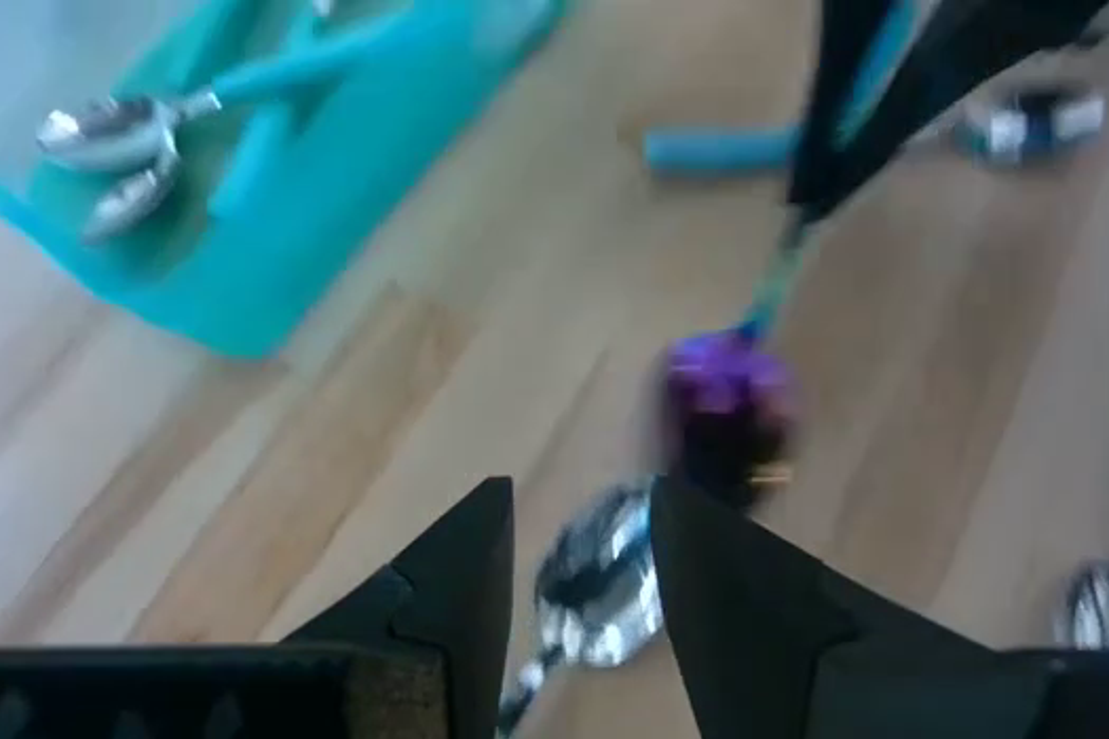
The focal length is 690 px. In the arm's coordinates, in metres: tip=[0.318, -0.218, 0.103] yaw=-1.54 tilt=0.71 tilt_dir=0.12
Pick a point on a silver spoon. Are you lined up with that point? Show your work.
Silver spoon: pixel (598, 581)
Where the gripper would land if lowered vertically: (585, 575)
Gap right in the picture ≈ 0.004 m
Gap up in the picture ≈ -0.001 m
Picture right, in the arm's axes = (cos(yaw), sin(yaw)) = (cos(-1.54), sin(-1.54)) = (0.031, -1.000)
Picture up, in the arm's axes = (-sin(yaw), cos(yaw)) = (1.000, 0.031)
Move = gap right × picture right + gap up × picture up = 0.004 × (0.031, -1.000) + (-0.001) × (1.000, 0.031) = (-0.001, -0.004) m
Target = tip + move = (0.318, -0.218) + (-0.001, -0.004) = (0.317, -0.222) m
Distance to move = √((-0.001)² + (-0.004)²) = 0.004 m
Lined up (within 0.02 m)? 0.004 < 0.02, so yes
